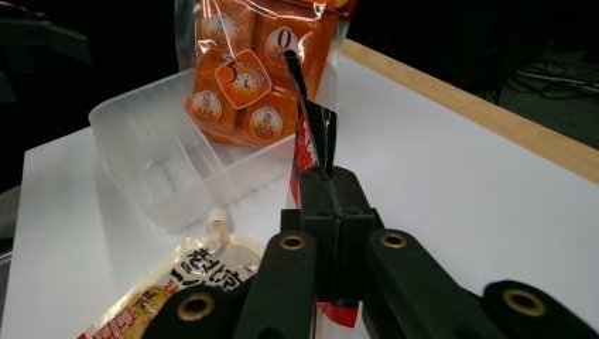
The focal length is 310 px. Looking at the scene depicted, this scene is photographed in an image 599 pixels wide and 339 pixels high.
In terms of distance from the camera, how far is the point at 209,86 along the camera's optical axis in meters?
0.33

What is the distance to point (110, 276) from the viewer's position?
0.910 feet

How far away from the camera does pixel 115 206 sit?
34.0 cm

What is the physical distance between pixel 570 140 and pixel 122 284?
1.595 feet

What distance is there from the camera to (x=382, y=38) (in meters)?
1.46

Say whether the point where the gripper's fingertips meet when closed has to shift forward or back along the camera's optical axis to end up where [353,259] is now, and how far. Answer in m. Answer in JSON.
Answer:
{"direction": "back", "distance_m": 0.032}

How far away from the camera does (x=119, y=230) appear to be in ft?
1.03

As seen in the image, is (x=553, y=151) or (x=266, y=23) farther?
(x=553, y=151)

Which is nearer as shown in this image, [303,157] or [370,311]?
[370,311]

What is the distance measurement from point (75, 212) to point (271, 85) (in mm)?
262

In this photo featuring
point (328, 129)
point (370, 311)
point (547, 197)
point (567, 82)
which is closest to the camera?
point (370, 311)

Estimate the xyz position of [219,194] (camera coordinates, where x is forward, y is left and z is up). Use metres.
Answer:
(0.298, 0.077, -0.024)

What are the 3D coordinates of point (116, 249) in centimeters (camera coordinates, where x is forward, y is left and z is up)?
(29.9, 17.9, -7.8)

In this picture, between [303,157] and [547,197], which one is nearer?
[303,157]

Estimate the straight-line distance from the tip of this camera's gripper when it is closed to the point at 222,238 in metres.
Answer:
0.19

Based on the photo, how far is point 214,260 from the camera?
26.1 centimetres

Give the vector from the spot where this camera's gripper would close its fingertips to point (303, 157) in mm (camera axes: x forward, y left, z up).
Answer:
(30, 7, 12)

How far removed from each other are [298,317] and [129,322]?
0.24 meters

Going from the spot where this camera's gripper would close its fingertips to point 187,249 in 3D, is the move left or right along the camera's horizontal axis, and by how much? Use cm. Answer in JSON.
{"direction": "left", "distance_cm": 10.8}

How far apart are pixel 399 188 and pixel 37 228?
0.39m

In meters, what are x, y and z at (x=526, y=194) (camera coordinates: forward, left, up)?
(0.282, -0.210, -0.023)

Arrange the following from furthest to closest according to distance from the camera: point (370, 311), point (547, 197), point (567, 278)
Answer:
point (547, 197)
point (567, 278)
point (370, 311)

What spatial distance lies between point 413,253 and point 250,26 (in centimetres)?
29.9

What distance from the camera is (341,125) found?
15.43 inches

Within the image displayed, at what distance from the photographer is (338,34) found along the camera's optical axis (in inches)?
11.95

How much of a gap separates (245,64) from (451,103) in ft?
0.94

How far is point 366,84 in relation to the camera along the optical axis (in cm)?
45.4
